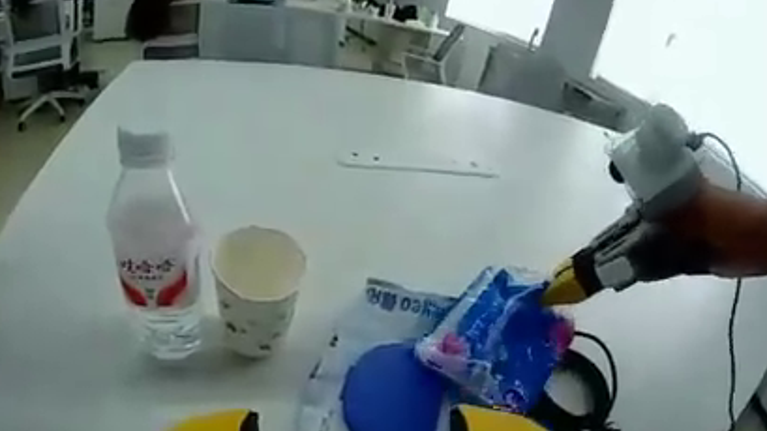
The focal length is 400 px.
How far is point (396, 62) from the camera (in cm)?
337.0
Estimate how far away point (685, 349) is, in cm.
38.4
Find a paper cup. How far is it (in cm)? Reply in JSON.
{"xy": [257, 263], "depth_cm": 27.6}
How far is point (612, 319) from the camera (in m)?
0.408
